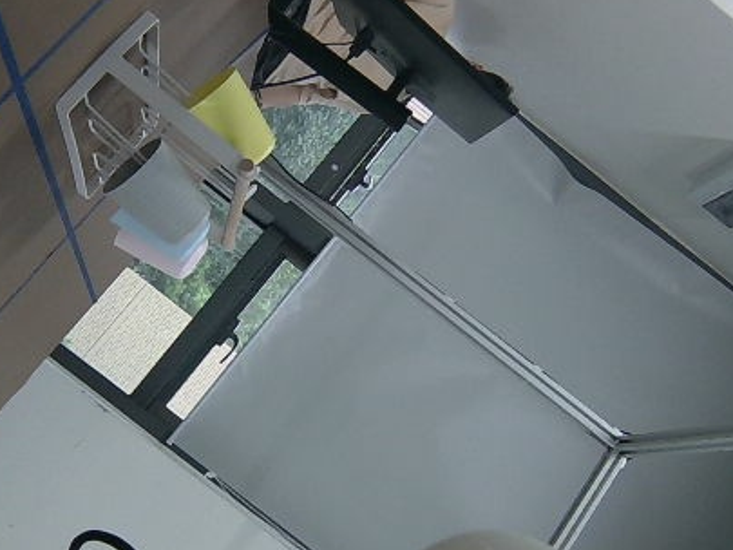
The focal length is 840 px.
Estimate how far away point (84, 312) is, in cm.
139.9
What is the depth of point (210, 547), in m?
2.412
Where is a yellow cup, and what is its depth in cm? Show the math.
Location: (221, 102)
Endpoints: (206, 84), (271, 149)
Size in the image = √((271 − 206)² + (149 − 84)²) = 92 px
True size ≈ 8.7 cm
Distance from the camera = focal length × true size ÷ size in the image = 840 × 8.7 ÷ 92 = 79.4 cm
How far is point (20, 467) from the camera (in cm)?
236.9
